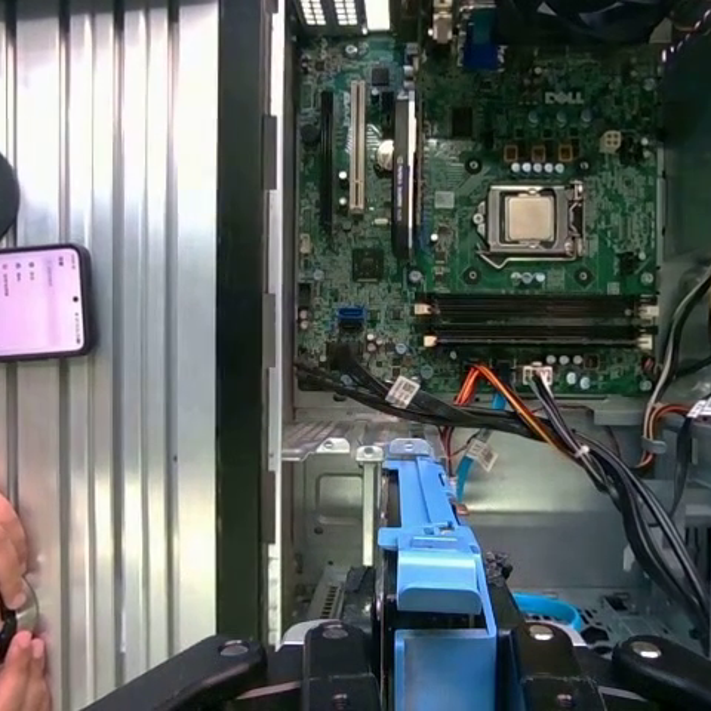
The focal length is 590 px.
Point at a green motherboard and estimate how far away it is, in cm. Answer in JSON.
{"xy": [541, 139], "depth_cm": 39.5}
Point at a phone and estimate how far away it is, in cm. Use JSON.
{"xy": [0, 304], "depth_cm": 41.2}
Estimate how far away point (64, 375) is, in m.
0.425
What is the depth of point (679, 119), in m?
0.384
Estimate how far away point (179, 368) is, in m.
0.420
